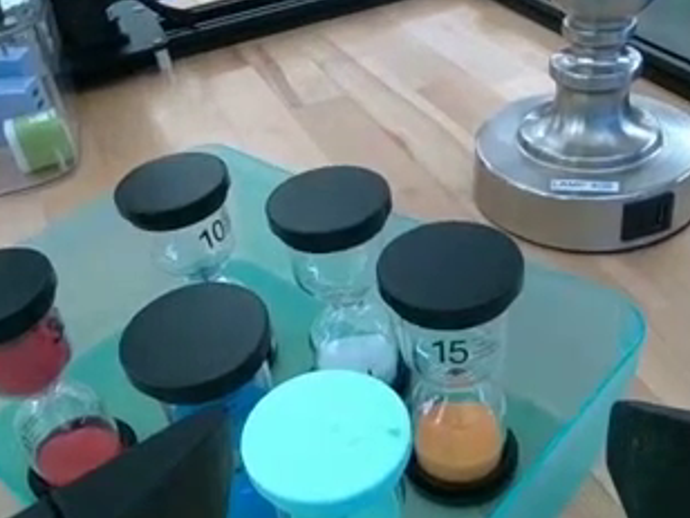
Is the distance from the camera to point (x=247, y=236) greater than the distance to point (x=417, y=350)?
yes
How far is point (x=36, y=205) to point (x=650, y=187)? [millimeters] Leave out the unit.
388
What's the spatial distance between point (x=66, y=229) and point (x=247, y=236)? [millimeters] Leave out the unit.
100
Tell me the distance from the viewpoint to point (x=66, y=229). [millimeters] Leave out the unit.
349
